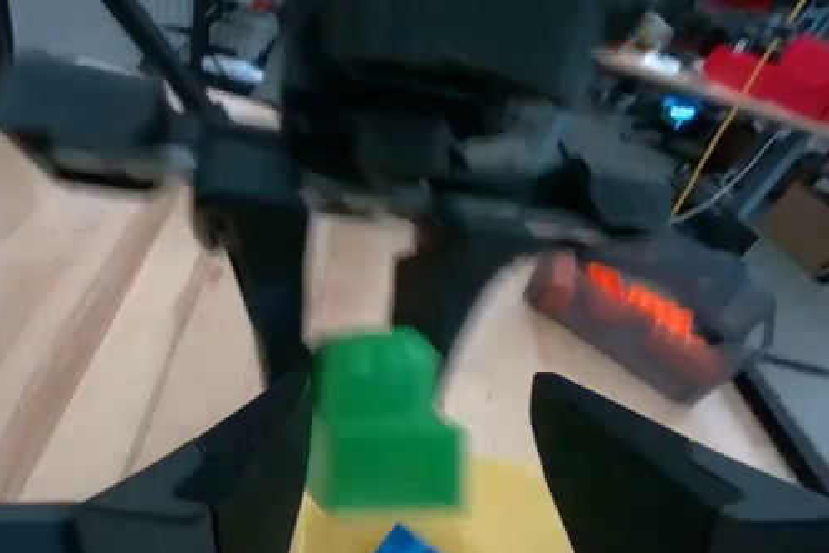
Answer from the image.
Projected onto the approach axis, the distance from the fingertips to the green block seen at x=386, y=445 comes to 0.007 meters.
